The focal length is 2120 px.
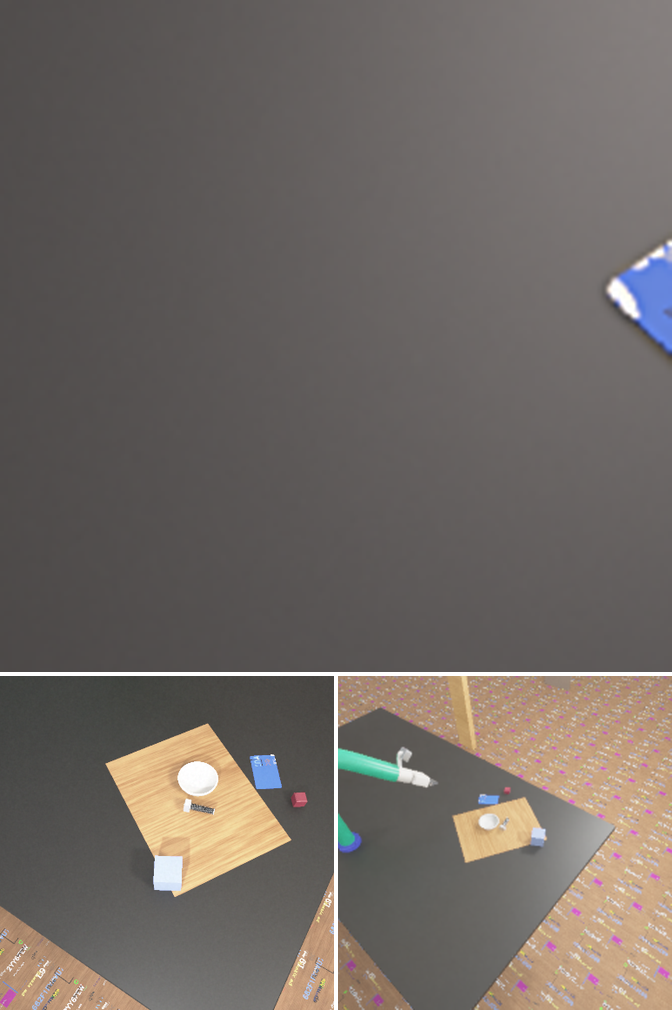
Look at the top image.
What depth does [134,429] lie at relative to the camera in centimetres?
35.3

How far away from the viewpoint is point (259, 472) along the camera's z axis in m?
0.350

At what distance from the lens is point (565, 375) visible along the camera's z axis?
0.366m

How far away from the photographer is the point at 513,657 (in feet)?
1.093

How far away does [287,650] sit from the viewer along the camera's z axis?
331mm
